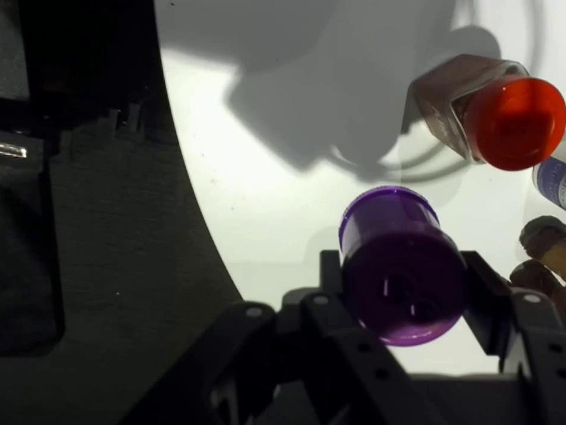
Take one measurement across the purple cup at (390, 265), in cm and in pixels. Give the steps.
Real size ≈ 4.0 cm
Endpoints: (342, 269), (464, 261)
Size in the image = √((464 − 342)² + (269 − 261)²) = 122 px
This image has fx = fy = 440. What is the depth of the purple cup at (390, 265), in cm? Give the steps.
Distance = focal length × real size ÷ size in the image = 440 × 4.0 ÷ 122 = 14.4 cm
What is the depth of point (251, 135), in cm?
30.5
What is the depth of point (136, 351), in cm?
133.7
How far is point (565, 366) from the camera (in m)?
0.09
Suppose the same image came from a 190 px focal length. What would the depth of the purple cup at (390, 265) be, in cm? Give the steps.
Distance = focal length × real size ÷ size in the image = 190 × 4.0 ÷ 122 = 6.2 cm
